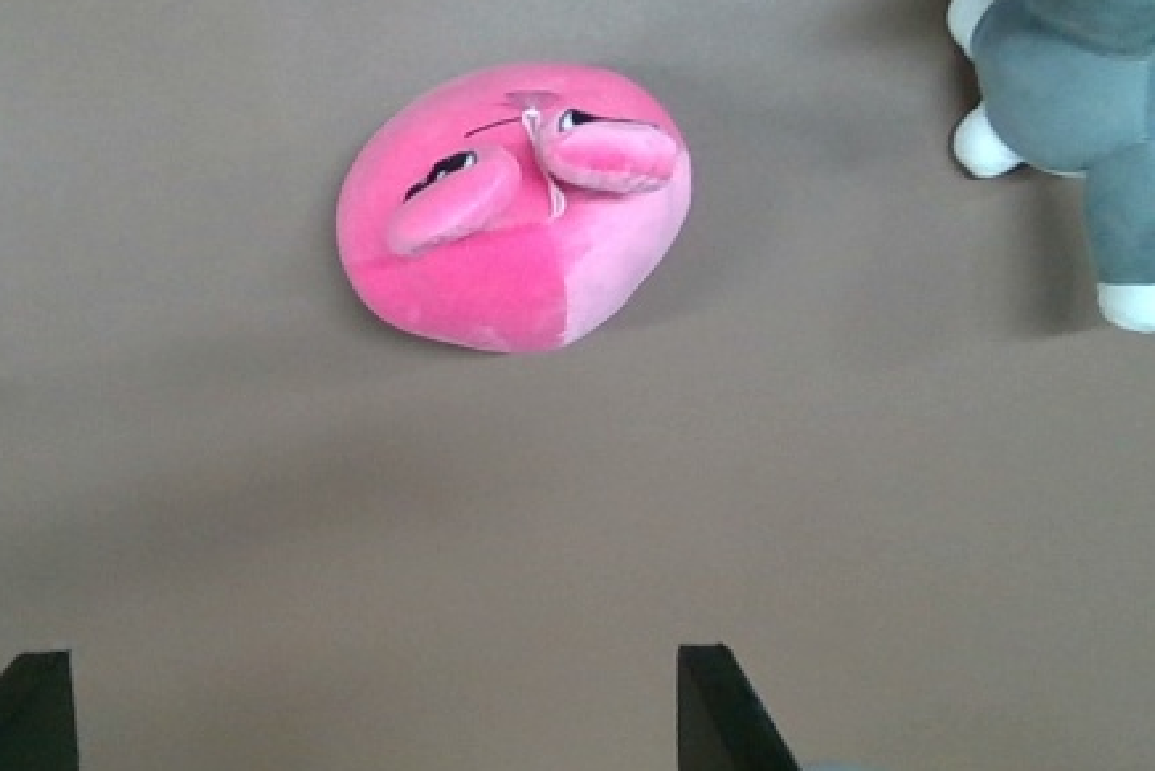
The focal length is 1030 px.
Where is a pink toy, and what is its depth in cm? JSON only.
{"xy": [509, 207], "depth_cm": 45.6}
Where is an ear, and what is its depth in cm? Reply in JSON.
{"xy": [456, 202], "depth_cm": 41.5}
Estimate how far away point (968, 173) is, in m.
0.601
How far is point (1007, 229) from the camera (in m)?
0.605
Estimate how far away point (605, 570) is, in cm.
65.0
